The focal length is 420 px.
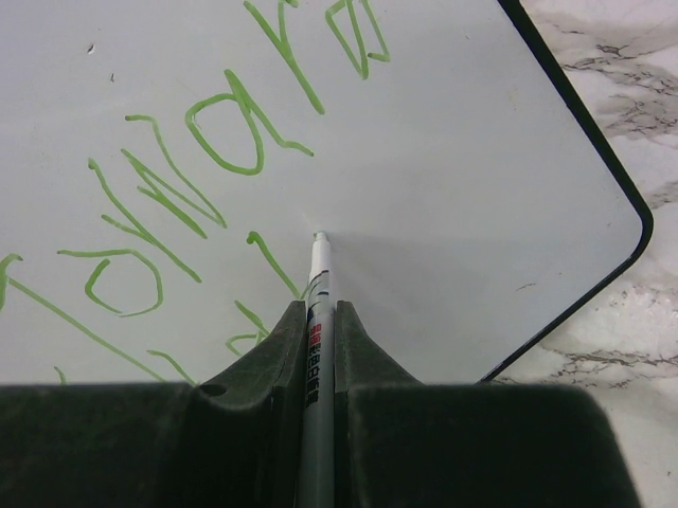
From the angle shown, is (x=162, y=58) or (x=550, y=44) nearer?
(x=162, y=58)

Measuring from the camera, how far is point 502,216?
0.211m

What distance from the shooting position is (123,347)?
20.2cm

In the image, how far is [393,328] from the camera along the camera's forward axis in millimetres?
235

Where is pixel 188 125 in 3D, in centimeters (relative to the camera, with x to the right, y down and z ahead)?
(-5.9, -5.1, 16.0)

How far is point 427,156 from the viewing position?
186mm

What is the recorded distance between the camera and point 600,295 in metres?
0.258

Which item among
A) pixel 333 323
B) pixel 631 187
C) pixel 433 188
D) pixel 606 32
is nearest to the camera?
pixel 333 323

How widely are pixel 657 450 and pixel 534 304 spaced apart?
110 mm

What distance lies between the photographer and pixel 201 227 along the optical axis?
18.1cm

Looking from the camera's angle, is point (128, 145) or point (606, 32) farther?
point (606, 32)

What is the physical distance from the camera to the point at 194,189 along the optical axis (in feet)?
0.565

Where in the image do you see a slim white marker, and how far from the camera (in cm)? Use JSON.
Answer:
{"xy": [319, 270], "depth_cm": 16.2}

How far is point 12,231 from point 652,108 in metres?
0.349

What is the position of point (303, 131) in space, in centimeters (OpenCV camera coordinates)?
(-1.6, -5.1, 17.0)

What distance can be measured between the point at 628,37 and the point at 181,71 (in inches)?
11.08

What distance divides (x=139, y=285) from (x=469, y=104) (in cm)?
16.8

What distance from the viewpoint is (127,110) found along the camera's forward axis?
152 millimetres
